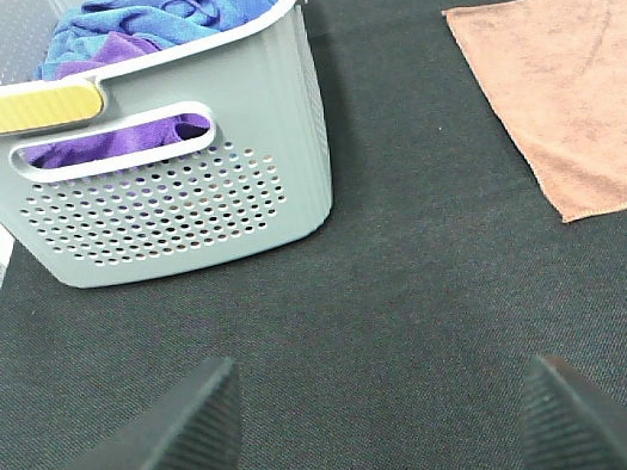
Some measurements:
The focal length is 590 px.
How far ahead along the tool axis is the purple cloth at pixel <143, 138> from the TCP? I need it in m.
Answer: 0.30
What direction, left or right, puts the gripper in line with the purple cloth at pixel <143, 138>?
Answer: left
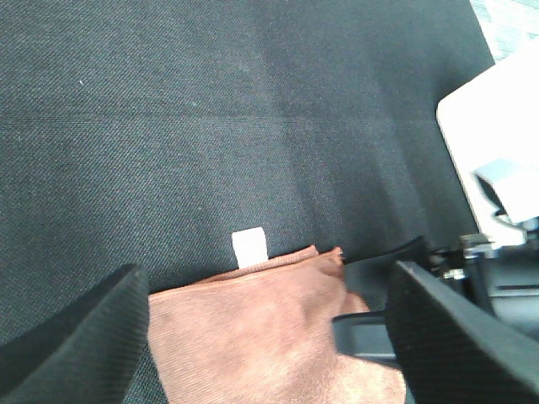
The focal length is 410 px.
How far ahead along the tool axis is the towel at pixel <262, 337> from the TCP? I need it in m.
Answer: 0.14
What direction, left or right, puts the gripper in line with the tag at pixel <249, 246>?
Answer: left
